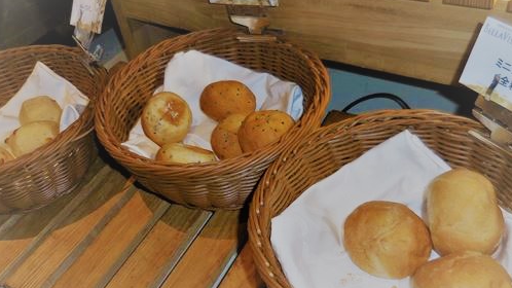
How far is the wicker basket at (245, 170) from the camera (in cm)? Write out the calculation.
Endpoints: (94, 116), (325, 116)
Real size ≈ 27.5 cm
Size in the image = 325 − 94 = 231 px
Focal length ≈ 480 px
Distance = focal length × real size / size in the image = 480 × 27.5 / 231 = 57.1 cm
